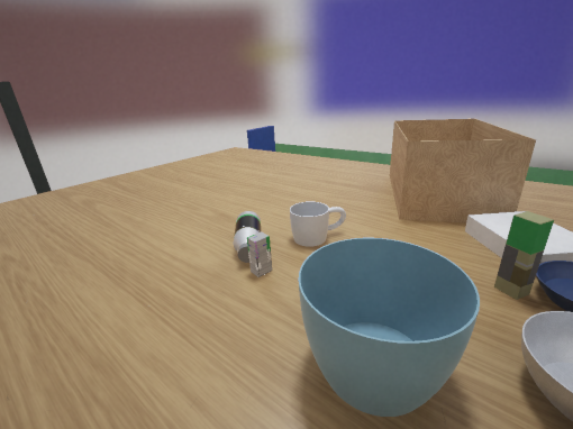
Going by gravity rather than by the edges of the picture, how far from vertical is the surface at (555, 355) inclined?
40°
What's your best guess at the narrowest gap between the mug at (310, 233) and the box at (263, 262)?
8.3 centimeters
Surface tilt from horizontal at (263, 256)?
90°
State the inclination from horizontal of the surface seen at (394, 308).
73°
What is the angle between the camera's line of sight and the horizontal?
23°
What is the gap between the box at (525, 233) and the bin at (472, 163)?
20.0 centimeters
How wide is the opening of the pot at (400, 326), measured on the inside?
14.6 centimeters
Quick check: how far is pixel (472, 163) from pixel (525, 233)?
23.2 centimeters
